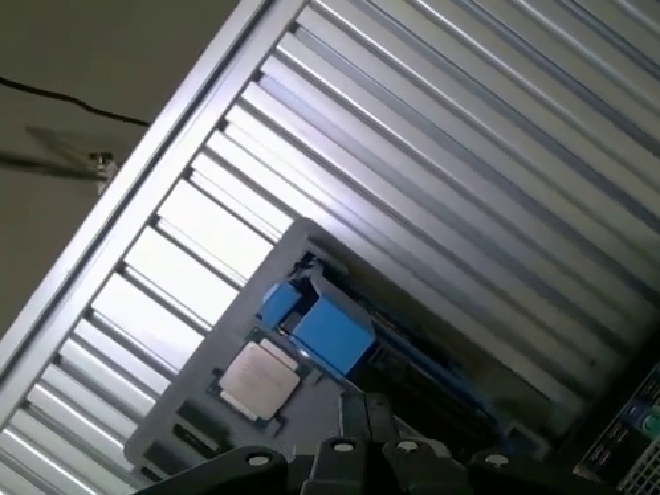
From this vantage point, how far off is pixel (249, 268)? 0.351 meters
I want to know how far pixel (143, 328) is from the camera. 0.352 meters
Measure how far pixel (249, 268) and pixel (557, 4) are from each other. 0.267 meters
Along the viewing direction, how far away is pixel (619, 118)? 0.347 meters
What distance separates pixel (557, 4) from the camera? 0.345 meters
Say the depth of pixel (445, 72). 0.347 meters
What's the distance between pixel (619, 118) and pixel (143, 328)? 0.347 meters
how far away is pixel (293, 266) from the camera in this shot 0.337 meters
